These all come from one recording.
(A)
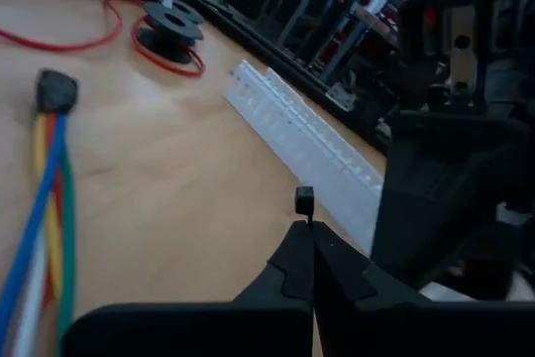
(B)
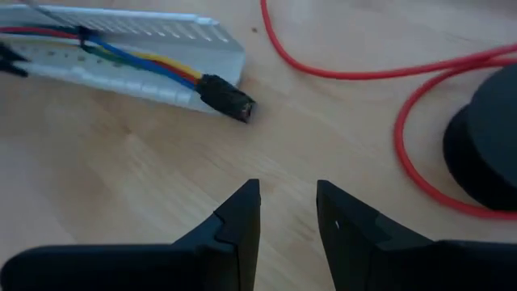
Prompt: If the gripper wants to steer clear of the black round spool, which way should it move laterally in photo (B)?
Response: left

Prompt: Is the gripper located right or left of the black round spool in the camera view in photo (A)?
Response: right

